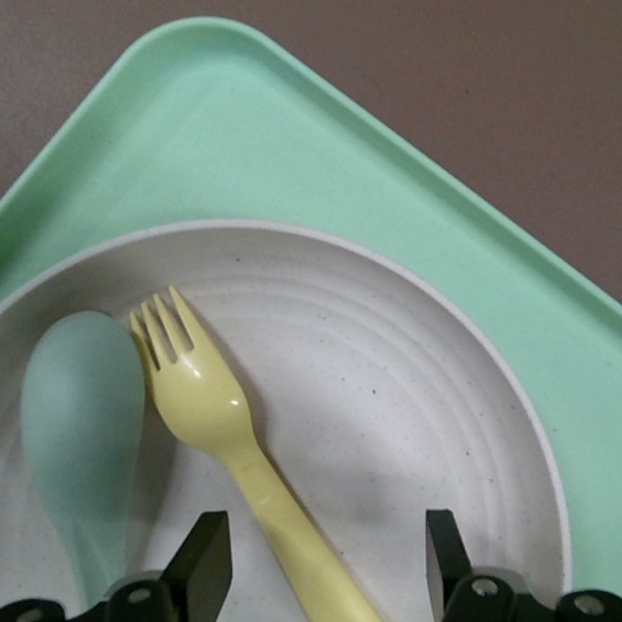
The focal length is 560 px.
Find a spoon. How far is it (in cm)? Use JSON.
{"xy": [82, 393], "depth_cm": 15.7}
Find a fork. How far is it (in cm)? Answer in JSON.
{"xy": [195, 390], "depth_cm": 16.7}
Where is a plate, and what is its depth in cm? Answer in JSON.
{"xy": [394, 414], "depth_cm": 18.5}
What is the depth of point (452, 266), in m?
0.194
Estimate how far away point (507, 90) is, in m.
0.203
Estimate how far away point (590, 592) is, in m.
0.108
